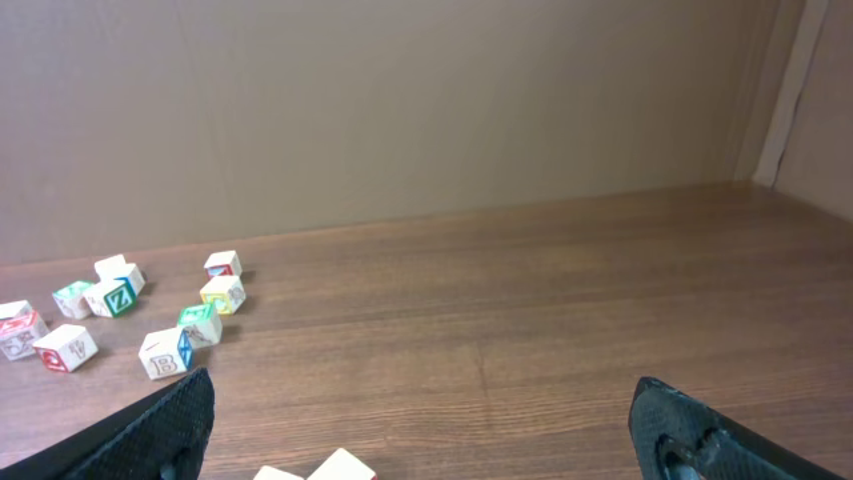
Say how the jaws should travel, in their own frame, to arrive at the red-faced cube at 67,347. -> 12.9 inches to the left, then 7.2 inches down, then 9.5 inches forward.
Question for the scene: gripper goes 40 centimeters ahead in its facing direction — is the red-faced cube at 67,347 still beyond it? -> No.
